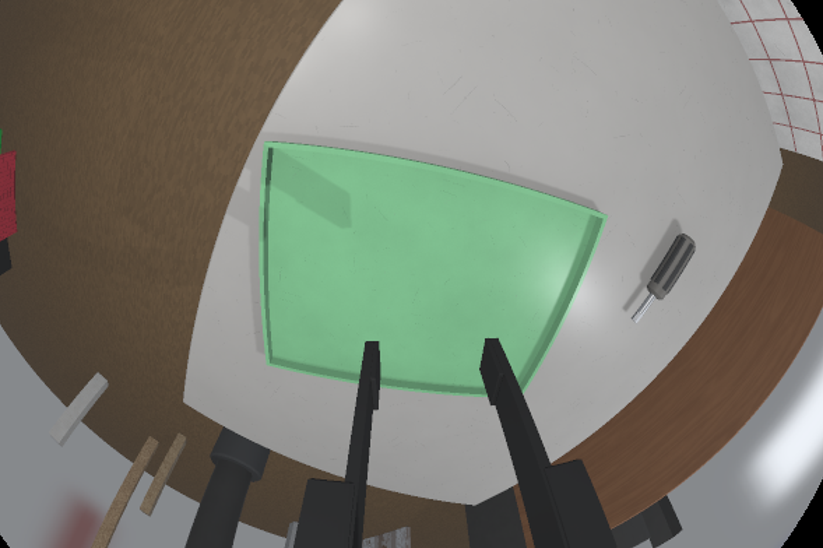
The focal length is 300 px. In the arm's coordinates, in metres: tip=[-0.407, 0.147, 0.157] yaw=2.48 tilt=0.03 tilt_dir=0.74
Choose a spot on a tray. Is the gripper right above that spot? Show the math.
Tray: pixel (411, 267)
Where the gripper would land: (422, 281)
Gap right in the picture ≈ -0.009 m
Gap up in the picture ≈ 0.011 m
Picture right, in the arm's axes = (cos(yaw), sin(yaw)) = (cos(2.48), sin(2.48)) = (-0.789, 0.614)
Picture up, in the arm's axes = (-sin(yaw), cos(yaw)) = (-0.614, -0.789)
Move = gap right * picture right + gap up * picture up = -0.009 * (-0.789, 0.614) + 0.011 * (-0.614, -0.789) = (0.000, -0.014) m
Goal = tip + move = (-0.407, 0.147) + (0.000, -0.014) = (-0.407, 0.133) m
Distance to move = sqrt(0.000^2 + (-0.014)^2) = 0.014 m
Lined up (within 0.02 m)? 0.014 < 0.02, so yes
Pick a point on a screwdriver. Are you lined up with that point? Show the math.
Screwdriver: pixel (668, 271)
Where the gripper would land: (422, 281)
Gap right in the picture ≈ 0.232 m
Gap up in the picture ≈ 0.012 m
Picture right, in the arm's axes = (cos(yaw), sin(yaw)) = (cos(2.48), sin(2.48)) = (-0.789, 0.614)
Picture up, in the arm's axes = (-sin(yaw), cos(yaw)) = (-0.614, -0.789)
Move = gap right * picture right + gap up * picture up = 0.232 * (-0.789, 0.614) + 0.012 * (-0.614, -0.789) = (-0.190, 0.133) m
Goal = tip + move = (-0.407, 0.147) + (-0.190, 0.133) = (-0.597, 0.280) m
Distance to move = sqrt((-0.190)^2 + 0.133^2) = 0.232 m
Lined up (within 0.02 m)? 0.232 >= 0.02, so no
